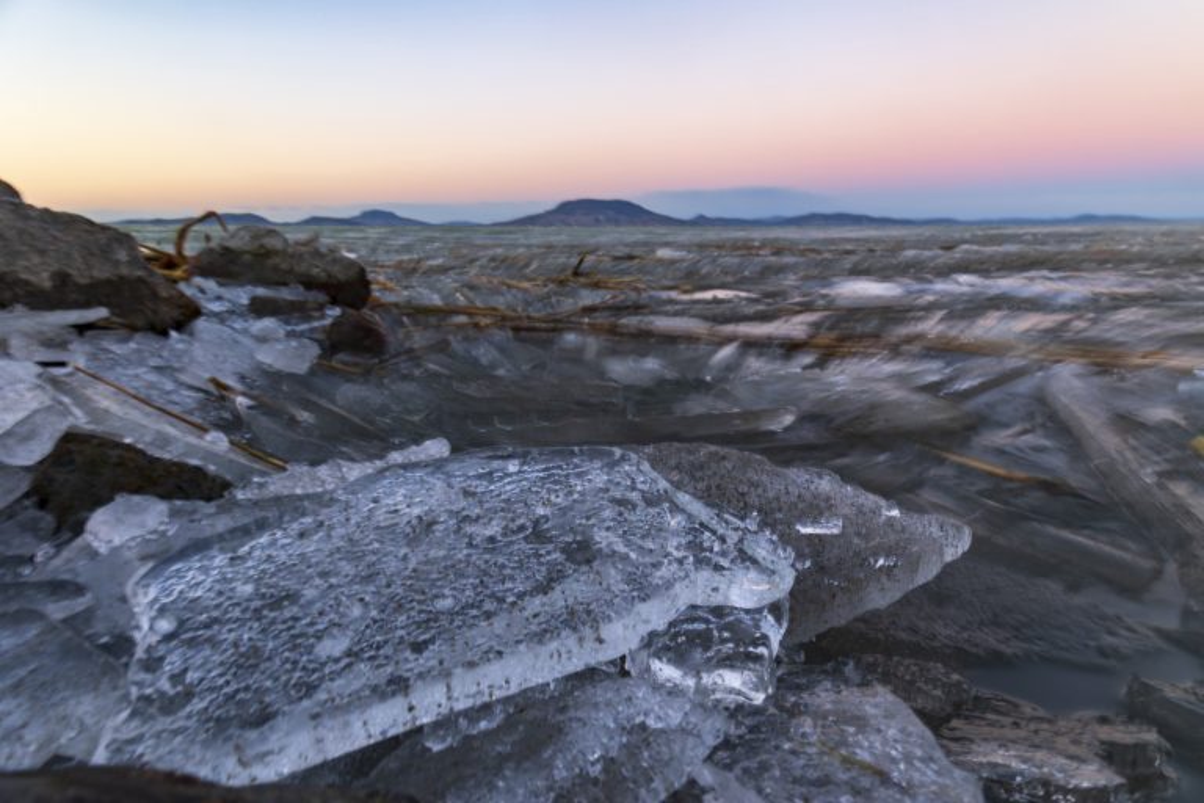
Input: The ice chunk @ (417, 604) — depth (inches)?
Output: 18.4 inches.
